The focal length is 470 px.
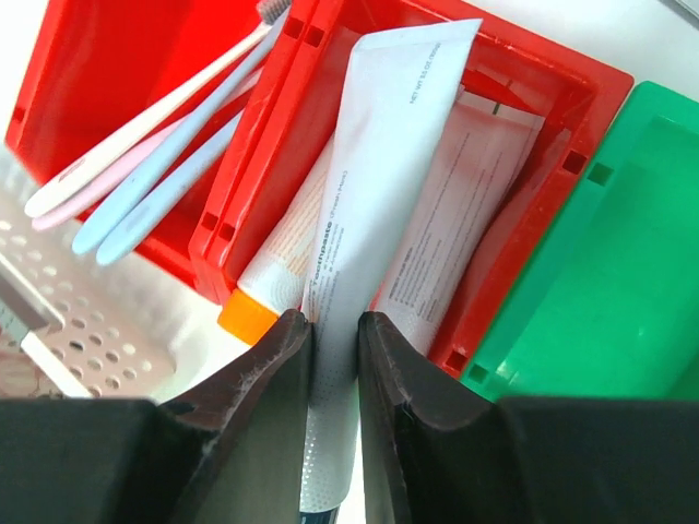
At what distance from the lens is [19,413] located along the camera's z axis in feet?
0.107

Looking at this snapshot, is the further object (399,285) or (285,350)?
(399,285)

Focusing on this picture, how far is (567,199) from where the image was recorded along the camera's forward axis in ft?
0.577

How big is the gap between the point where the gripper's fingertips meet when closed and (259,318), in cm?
7.9

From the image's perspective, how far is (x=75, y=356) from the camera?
24.9 cm

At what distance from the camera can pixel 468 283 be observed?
0.214 meters

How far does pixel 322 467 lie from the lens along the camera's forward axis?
141 mm

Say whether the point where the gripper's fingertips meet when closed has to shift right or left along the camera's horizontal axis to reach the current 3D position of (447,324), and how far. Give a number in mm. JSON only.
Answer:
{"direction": "right", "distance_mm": 48}

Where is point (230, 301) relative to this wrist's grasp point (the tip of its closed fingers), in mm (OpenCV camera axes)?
(-51, 1, 73)

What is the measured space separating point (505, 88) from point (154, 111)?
185 millimetres

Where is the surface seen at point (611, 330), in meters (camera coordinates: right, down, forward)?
(0.139, 0.036, 0.250)

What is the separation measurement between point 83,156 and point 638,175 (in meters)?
0.290

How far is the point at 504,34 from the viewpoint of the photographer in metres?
0.175

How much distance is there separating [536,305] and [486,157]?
88 millimetres

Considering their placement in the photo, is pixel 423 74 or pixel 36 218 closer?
pixel 423 74

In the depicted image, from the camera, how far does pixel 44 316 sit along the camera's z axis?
0.254 m

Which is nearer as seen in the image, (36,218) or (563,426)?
(563,426)

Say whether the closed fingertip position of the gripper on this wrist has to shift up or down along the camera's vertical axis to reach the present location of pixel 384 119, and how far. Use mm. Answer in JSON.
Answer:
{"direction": "up", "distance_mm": 57}

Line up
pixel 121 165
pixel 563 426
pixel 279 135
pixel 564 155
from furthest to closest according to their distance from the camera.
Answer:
pixel 121 165, pixel 279 135, pixel 564 155, pixel 563 426

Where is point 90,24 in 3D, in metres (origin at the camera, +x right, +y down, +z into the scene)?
(-0.128, -0.117, 0.227)

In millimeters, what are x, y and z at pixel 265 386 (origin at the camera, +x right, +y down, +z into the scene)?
(-14, 21, 81)

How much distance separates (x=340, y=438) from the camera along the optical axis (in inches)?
5.51

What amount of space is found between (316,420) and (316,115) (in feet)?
0.449

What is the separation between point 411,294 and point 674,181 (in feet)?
0.476

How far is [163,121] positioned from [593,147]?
0.215m

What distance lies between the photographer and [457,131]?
24.3cm

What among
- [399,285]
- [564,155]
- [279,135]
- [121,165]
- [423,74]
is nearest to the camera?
[423,74]
